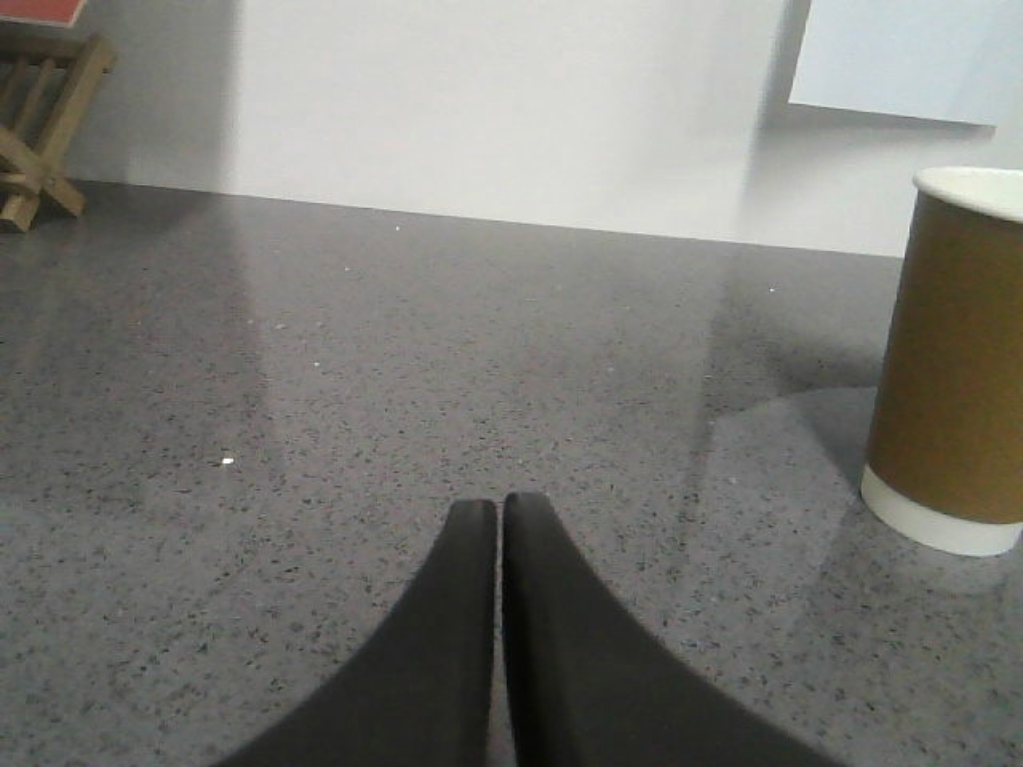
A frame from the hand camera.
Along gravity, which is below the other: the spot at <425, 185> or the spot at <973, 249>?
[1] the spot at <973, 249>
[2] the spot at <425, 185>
2

